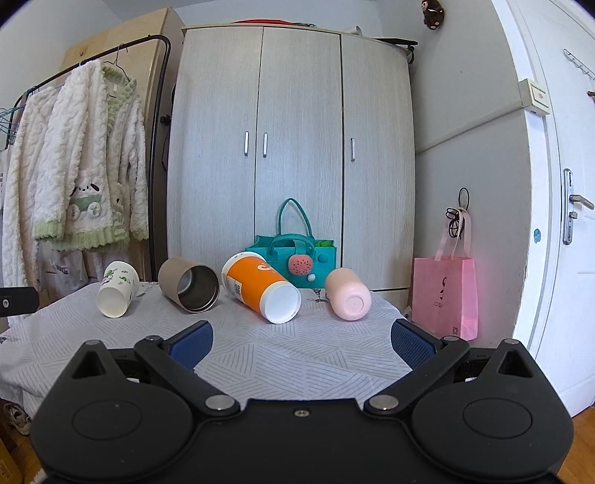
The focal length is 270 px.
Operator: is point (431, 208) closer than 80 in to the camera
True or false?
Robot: true
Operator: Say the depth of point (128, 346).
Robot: 26.6 cm
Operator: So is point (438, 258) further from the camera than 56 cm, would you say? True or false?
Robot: true
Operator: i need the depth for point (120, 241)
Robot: 77.5 cm
